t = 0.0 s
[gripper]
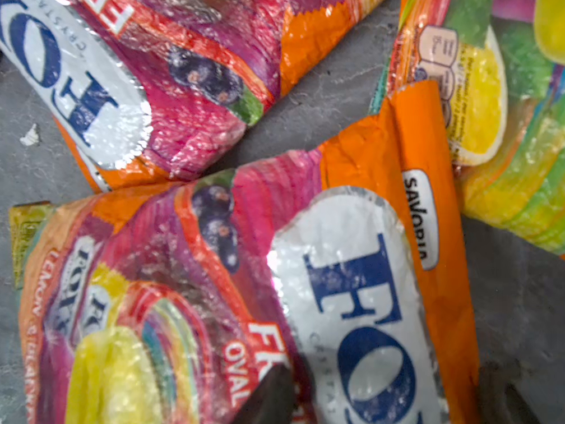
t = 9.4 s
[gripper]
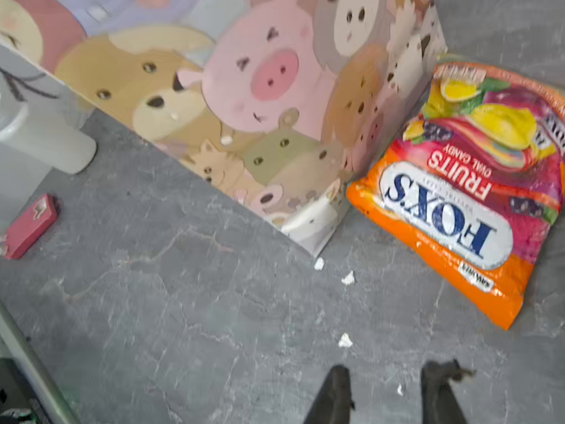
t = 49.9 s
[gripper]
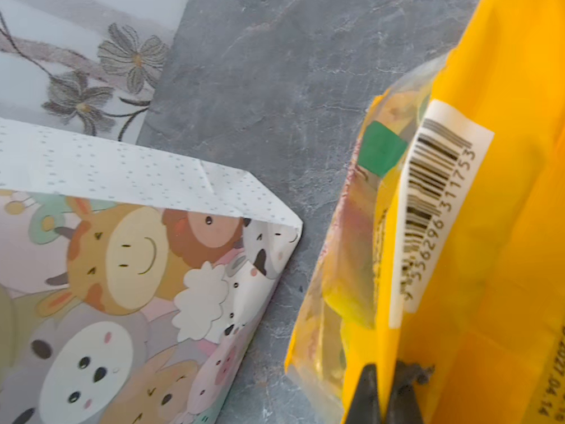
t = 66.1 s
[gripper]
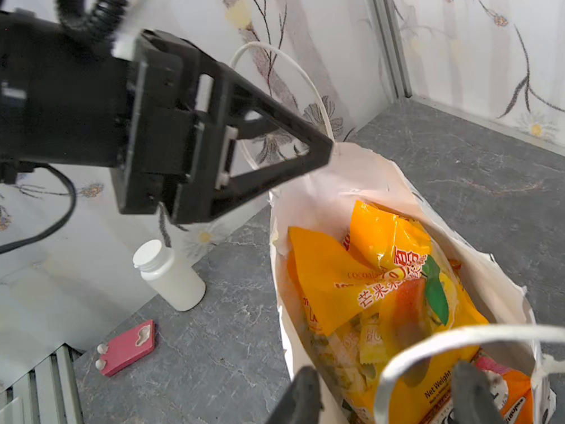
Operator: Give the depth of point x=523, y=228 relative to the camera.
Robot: 458 mm
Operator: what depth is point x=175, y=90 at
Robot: 163 mm
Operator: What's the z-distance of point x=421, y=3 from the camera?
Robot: 615 mm
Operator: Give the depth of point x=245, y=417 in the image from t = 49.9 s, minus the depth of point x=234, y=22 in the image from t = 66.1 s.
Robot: -269 mm
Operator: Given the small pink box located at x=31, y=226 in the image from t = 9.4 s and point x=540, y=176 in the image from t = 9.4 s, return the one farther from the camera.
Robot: the small pink box located at x=31, y=226 in the image from t = 9.4 s
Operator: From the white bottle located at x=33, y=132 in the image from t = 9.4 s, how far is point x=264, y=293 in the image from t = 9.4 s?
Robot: 355 mm
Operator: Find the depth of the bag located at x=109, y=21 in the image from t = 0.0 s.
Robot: 126 mm
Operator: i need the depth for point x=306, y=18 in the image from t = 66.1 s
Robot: 649 mm
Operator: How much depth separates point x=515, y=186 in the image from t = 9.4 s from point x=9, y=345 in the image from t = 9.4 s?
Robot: 288 mm
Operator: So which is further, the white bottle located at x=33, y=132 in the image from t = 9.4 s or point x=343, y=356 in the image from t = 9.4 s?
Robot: the white bottle located at x=33, y=132 in the image from t = 9.4 s
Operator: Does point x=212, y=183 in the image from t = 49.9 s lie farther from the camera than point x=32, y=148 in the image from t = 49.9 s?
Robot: yes
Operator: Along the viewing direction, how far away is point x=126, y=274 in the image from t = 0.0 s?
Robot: 121 mm
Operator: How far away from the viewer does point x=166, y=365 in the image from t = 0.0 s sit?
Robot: 110 mm
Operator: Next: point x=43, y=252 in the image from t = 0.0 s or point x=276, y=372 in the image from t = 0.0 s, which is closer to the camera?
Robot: point x=276, y=372 in the image from t = 0.0 s
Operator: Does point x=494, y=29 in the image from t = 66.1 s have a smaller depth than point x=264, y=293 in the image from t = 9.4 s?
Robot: no
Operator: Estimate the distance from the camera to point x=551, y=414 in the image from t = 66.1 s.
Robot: 328 mm
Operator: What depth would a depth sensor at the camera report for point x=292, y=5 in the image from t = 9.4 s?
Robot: 178 mm
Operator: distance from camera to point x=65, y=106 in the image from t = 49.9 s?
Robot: 697 mm
